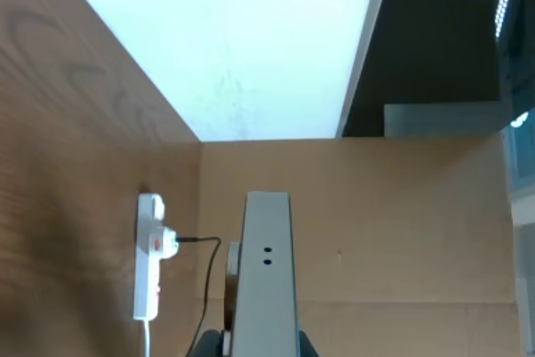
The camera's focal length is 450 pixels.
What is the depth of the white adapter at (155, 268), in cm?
74.5
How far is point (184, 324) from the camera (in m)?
1.029
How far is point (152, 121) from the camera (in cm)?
82.3
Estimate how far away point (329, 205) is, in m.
1.129
